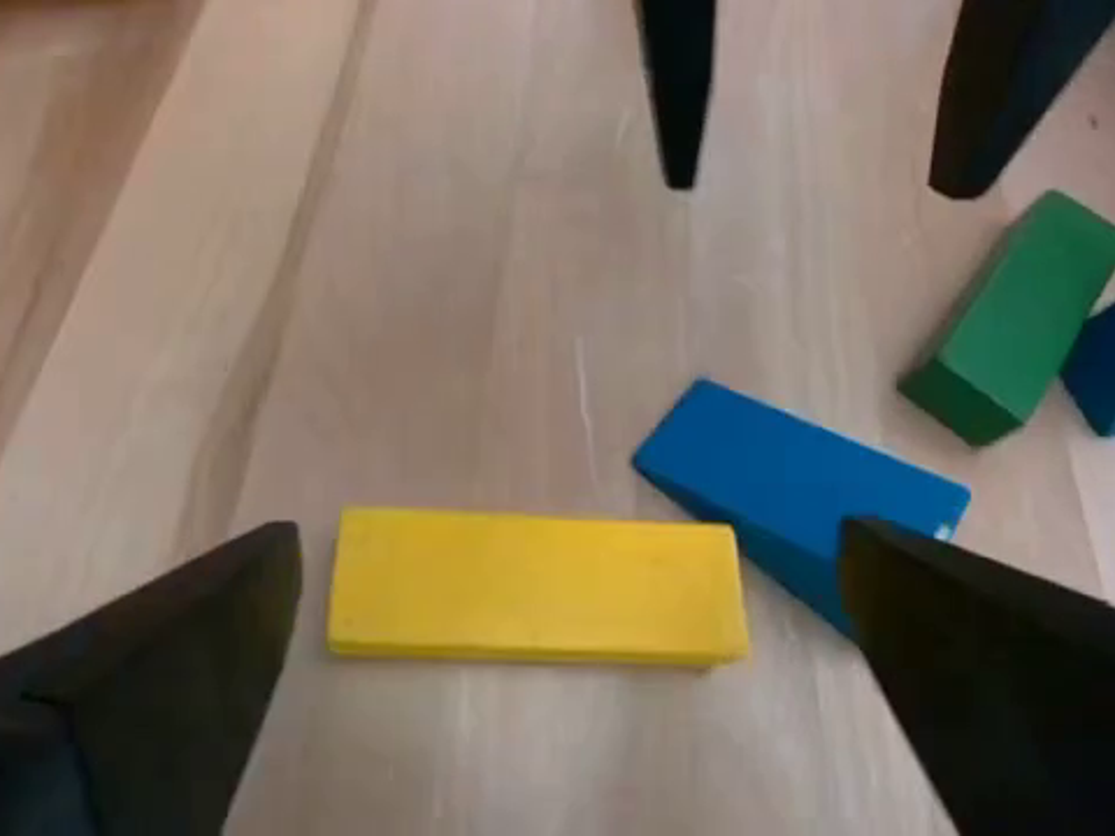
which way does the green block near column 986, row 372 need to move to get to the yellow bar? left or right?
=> Left
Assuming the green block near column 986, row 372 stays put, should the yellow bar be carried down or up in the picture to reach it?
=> Up
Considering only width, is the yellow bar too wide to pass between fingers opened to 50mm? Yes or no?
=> No
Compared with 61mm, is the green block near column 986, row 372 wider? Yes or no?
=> No
